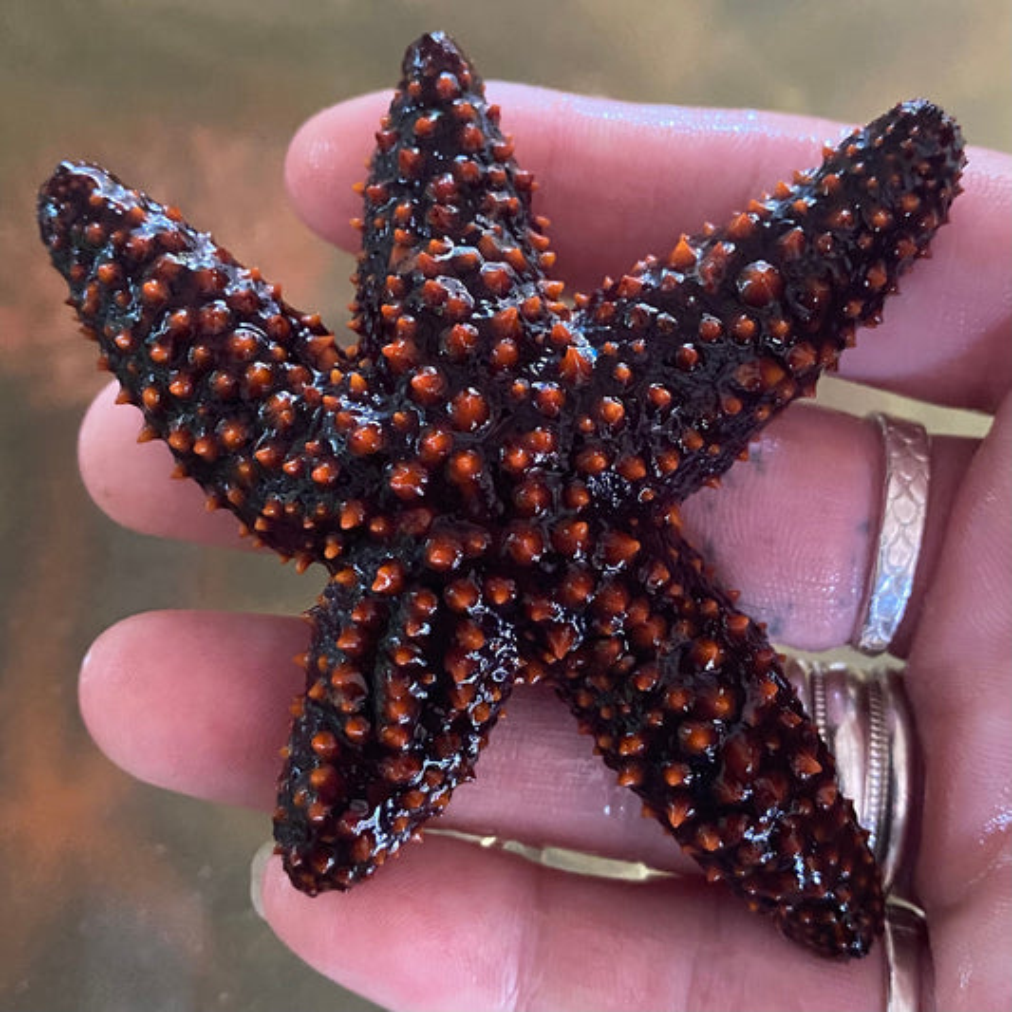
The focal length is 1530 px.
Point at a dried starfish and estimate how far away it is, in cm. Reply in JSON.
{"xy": [519, 475], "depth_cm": 10.4}
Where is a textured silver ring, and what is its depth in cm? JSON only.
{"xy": [897, 532], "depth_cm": 12.9}
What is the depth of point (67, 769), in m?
0.165
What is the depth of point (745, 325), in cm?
10.6
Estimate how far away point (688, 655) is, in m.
0.108
